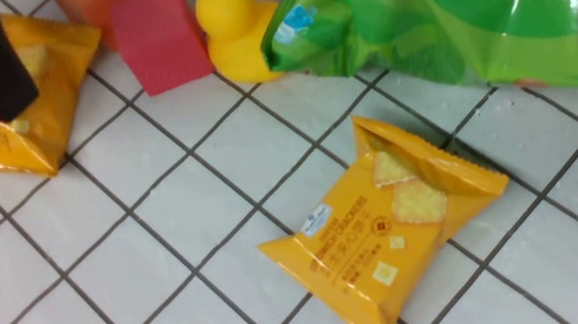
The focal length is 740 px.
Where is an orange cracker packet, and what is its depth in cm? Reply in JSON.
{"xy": [365, 247], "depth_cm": 28.3}
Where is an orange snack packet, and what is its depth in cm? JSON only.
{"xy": [54, 50], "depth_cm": 36.4}
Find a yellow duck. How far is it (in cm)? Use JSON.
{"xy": [235, 20], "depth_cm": 34.6}
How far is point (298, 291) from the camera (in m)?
0.31
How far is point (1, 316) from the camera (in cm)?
32.7
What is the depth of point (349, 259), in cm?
28.2
